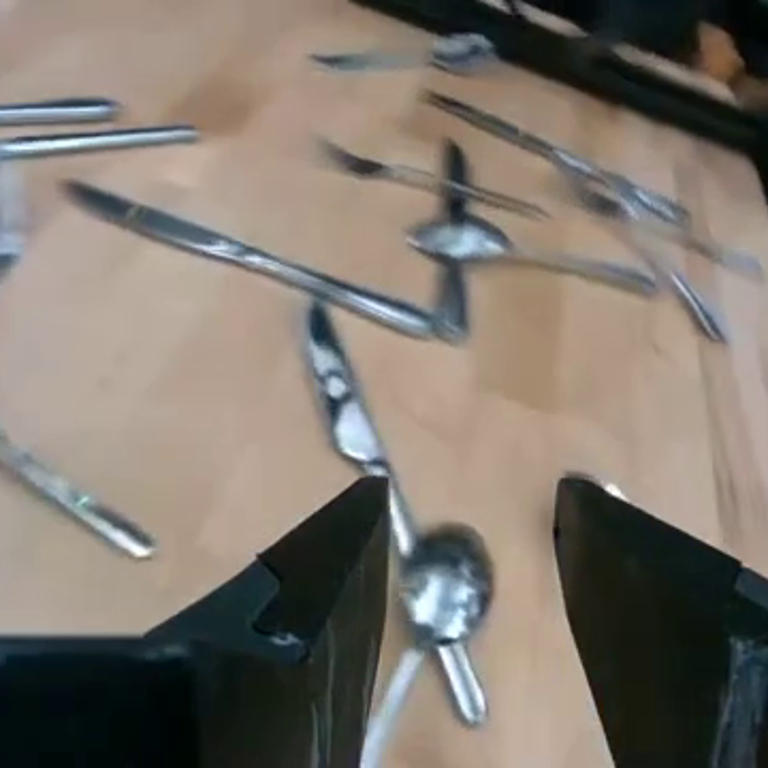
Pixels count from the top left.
**Question:** Forward distance along the gripper's pointing direction, fingertips to the spoon at (442, 598) in inches? Answer in a sentence.
**Answer:** Only counting the approach direction, the spoon at (442, 598) is forward of the fingertip plane by 5.2 inches.

**Question:** From the gripper's perspective, how far above or below its aim is the spoon at (442, 598) in inches? Answer in a sentence.
**Answer:** The TCP, moving up or down in the tool frame to center on the spoon at (442, 598), needs to go 4.5 inches down.

